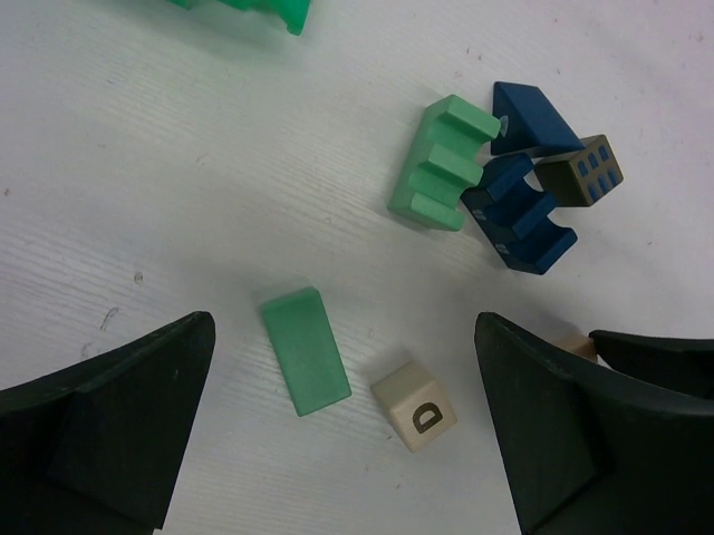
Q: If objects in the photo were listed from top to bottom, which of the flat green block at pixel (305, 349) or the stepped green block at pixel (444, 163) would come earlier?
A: The stepped green block
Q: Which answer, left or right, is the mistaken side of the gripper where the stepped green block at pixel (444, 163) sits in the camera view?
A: Left
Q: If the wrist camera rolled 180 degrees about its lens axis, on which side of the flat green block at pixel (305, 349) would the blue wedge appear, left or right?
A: Left
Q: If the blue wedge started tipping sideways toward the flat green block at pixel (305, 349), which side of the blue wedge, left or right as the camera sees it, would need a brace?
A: Left
